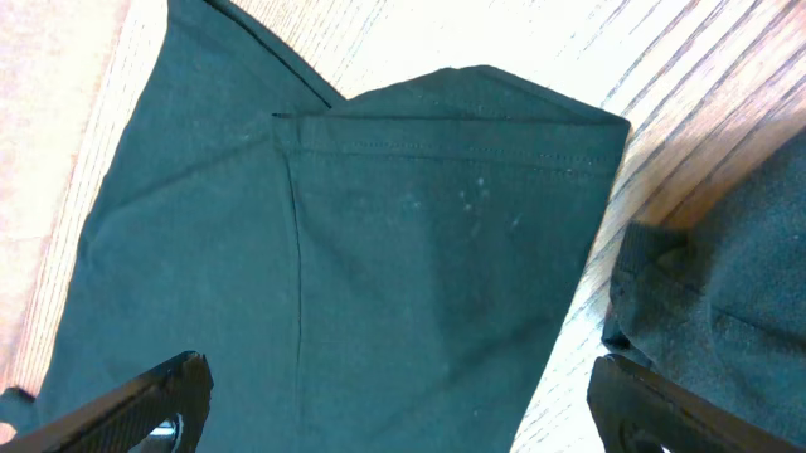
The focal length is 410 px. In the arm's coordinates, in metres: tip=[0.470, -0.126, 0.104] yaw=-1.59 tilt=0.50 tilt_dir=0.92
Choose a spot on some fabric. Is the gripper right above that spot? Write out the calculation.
Fabric: pixel (336, 240)
Going straight down, the gripper lands at: (492, 268)
Offset right in the picture ≈ -0.087 m
Offset up in the picture ≈ 0.006 m
Picture right, in the arm's axes = (cos(yaw), sin(yaw)) = (cos(-1.59), sin(-1.59)) = (-0.019, -1.000)
Picture up, in the arm's axes = (-sin(yaw), cos(yaw)) = (1.000, -0.019)
Move = offset right * picture right + offset up * picture up = -0.087 * (-0.019, -1.000) + 0.006 * (1.000, -0.019) = (0.008, 0.087) m
New position = tip + move = (0.470, -0.126) + (0.008, 0.087) = (0.478, -0.039) m
Length of the move = sqrt(0.008^2 + 0.087^2) = 0.087 m
Lined up (within 0.02 m)? 0.087 >= 0.02, so no
